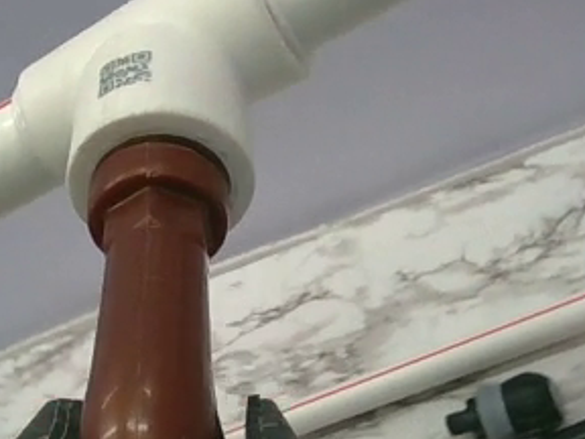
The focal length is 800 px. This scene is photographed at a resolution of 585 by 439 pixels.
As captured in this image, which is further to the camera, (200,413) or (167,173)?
(167,173)

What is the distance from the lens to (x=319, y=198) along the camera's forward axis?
2.450 ft

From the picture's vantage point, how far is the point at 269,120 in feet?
2.279

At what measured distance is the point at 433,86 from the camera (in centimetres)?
67.0

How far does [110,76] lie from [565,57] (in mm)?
557

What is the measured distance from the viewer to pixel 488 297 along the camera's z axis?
59.7 cm

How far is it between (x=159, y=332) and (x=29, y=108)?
0.089 metres

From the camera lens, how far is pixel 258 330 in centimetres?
69.7

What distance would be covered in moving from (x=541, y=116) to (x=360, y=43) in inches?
6.41

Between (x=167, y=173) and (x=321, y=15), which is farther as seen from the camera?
(x=321, y=15)

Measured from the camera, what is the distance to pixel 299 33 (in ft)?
0.585

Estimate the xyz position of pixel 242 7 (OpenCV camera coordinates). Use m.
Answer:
(-0.011, -0.044, 0.172)

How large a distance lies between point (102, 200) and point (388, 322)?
19.75 inches

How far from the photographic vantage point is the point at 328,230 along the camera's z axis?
74.8cm

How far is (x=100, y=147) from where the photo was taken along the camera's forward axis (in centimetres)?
15.2

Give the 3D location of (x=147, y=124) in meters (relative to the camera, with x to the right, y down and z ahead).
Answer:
(-0.027, -0.018, 0.150)

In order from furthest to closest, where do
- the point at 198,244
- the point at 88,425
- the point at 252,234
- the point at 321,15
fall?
the point at 252,234 → the point at 321,15 → the point at 198,244 → the point at 88,425

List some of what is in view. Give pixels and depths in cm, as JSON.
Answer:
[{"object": "dark brown faucet", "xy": [155, 303], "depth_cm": 12.6}]
